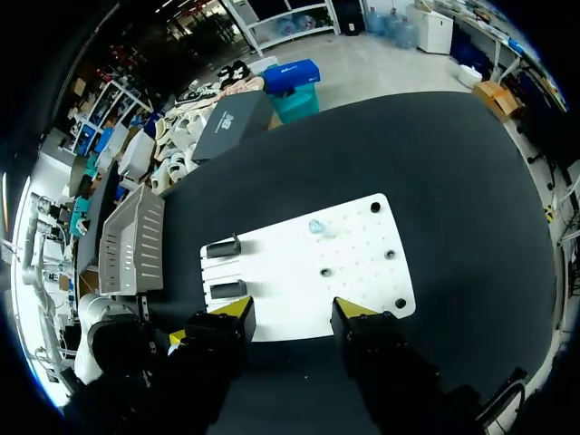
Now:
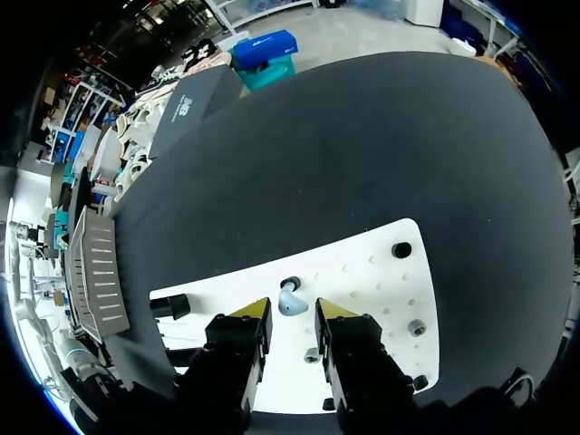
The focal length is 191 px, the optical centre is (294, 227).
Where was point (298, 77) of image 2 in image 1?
[323, 115]
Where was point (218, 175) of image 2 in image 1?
[271, 169]
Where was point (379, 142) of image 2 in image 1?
[366, 155]
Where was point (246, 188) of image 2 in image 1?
[289, 177]
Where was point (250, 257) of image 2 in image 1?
[290, 215]
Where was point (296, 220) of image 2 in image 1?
[319, 194]
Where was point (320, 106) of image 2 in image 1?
[335, 134]
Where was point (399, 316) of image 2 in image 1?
[377, 247]
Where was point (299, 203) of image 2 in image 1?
[321, 186]
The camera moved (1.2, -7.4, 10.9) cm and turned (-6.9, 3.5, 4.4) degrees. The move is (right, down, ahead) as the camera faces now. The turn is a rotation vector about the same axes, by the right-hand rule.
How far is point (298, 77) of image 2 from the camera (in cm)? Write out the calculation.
Match in image 1: (323, 115)
Lens distortion: too large to triangulate
Estimated depth ≈ 16.5 cm
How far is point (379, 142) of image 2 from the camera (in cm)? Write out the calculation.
Match in image 1: (366, 155)
Lens distortion: too large to triangulate
Estimated depth ≈ 13.6 cm
